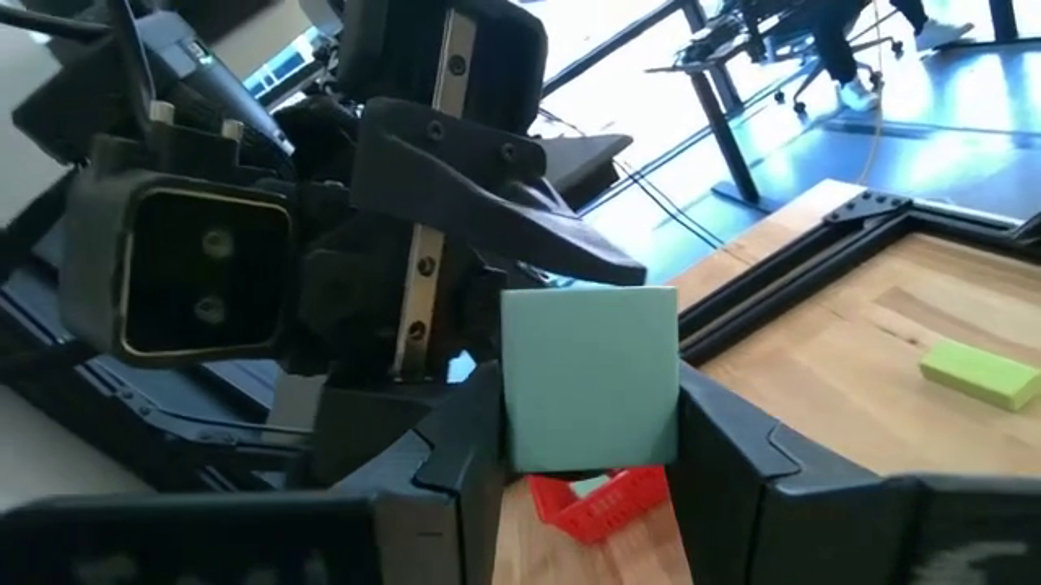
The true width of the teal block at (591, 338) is 2.9 cm.
